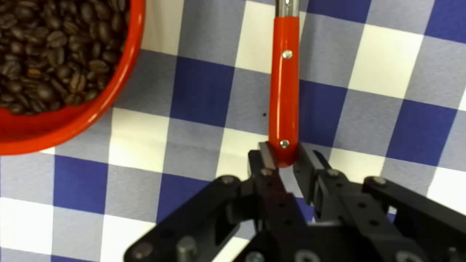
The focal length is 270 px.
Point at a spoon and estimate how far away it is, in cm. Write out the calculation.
Location: (284, 91)
Endpoints: (271, 83), (299, 84)
Size in pixels = sqrt((299 - 271)^2 + (84 - 83)^2) = 28 px
Physical size ≈ 1.5 cm
Distance from the camera = focal length * physical size / size in pixels = 270 * 1.5 / 28 = 14.5 cm
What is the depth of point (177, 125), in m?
0.192
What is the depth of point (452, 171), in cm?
19.8
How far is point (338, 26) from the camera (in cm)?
17.6
